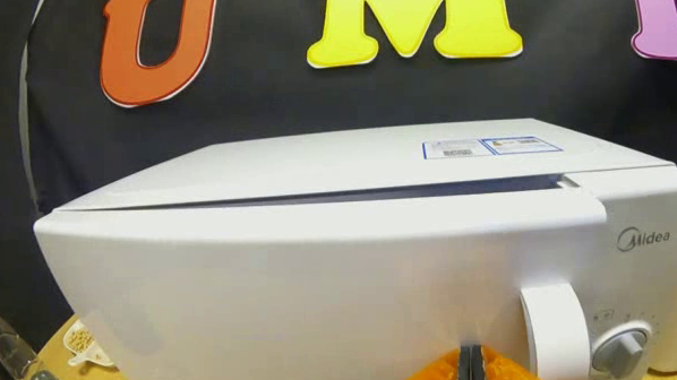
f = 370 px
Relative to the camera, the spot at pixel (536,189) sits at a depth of 13.0 centimeters.
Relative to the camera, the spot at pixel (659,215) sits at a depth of 10.4 centimeters.
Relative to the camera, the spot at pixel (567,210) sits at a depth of 10.8 centimeters.
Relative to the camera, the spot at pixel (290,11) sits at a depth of 52.0 centimeters.
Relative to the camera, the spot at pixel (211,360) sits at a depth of 16.7 centimeters.
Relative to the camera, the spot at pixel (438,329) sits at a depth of 13.1 centimeters.
